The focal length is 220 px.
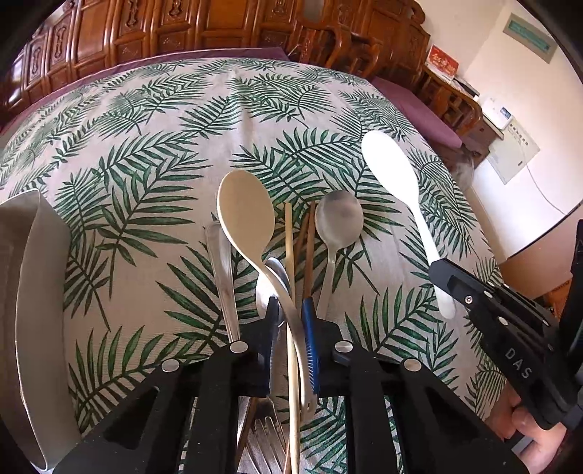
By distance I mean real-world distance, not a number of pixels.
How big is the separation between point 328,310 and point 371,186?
0.481 feet

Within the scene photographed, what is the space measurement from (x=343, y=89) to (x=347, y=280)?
1.324 ft

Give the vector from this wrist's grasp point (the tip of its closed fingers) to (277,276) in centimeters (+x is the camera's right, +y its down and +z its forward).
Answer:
(-0.8, -1.8, 0.1)

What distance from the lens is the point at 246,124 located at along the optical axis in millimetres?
227

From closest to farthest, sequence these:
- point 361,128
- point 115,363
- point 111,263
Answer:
1. point 115,363
2. point 111,263
3. point 361,128

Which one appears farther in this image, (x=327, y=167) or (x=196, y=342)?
(x=327, y=167)

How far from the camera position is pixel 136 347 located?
0.108 m

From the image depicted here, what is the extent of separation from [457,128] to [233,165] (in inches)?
48.87

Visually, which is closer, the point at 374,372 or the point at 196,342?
the point at 374,372

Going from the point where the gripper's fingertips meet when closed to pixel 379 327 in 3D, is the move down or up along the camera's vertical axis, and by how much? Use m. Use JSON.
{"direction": "down", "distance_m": 0.026}

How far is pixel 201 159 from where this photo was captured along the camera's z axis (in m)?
0.188

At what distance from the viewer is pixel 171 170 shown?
17.4 cm

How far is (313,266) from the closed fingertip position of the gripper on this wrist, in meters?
0.044

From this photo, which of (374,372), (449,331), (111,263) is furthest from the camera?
(449,331)

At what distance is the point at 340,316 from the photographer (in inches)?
5.97

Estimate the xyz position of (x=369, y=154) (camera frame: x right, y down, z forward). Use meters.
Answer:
(0.060, -0.071, 0.153)

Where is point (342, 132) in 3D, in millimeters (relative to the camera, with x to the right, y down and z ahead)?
(68, -153, 264)

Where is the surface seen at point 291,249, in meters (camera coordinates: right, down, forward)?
(0.000, 0.001, 0.154)

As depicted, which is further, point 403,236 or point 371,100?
point 371,100

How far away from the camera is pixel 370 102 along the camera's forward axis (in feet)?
1.184

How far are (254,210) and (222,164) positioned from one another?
8.6 centimetres

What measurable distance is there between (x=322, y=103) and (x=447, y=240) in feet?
0.884

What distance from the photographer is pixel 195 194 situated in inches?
6.67

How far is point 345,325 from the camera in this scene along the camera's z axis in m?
0.150

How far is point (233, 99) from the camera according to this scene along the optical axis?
249 millimetres

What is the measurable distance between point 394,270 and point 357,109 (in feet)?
0.966

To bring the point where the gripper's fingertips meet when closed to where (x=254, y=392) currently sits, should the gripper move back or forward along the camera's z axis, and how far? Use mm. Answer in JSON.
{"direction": "back", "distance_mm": 66}
